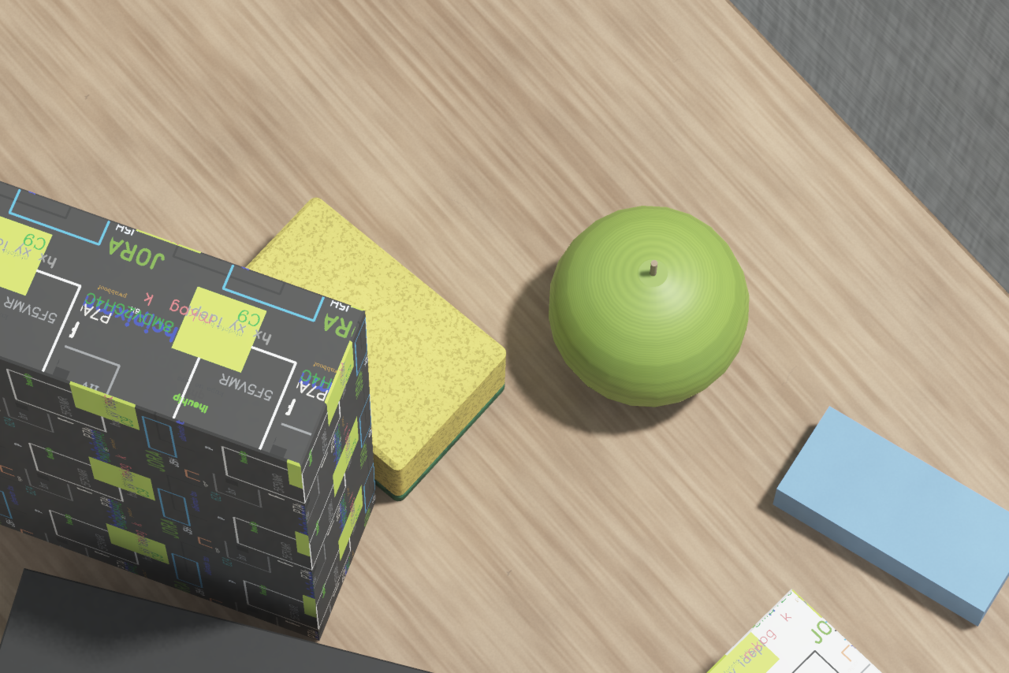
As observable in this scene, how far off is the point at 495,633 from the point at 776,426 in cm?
13.5

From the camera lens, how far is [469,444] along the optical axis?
1.550 meters

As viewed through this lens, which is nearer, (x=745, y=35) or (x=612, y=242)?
(x=612, y=242)

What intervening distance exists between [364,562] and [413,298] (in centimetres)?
10.1

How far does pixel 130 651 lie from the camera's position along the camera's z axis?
147.3 centimetres

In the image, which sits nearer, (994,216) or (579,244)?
(579,244)

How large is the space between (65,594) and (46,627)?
14 millimetres

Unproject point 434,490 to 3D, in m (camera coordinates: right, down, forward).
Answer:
(-0.026, 0.058, 1.543)

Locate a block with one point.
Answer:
(899, 514)

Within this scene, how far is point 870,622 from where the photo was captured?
152.8cm

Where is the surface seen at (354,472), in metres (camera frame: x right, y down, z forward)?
(-0.054, 0.049, 1.456)

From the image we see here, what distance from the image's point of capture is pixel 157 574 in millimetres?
1519

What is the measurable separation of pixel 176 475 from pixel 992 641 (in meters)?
0.331

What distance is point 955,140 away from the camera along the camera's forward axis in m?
2.067

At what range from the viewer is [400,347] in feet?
4.986

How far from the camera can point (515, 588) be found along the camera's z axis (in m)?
1.531

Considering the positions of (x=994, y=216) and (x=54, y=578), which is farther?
(x=994, y=216)

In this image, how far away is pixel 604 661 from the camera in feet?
4.991
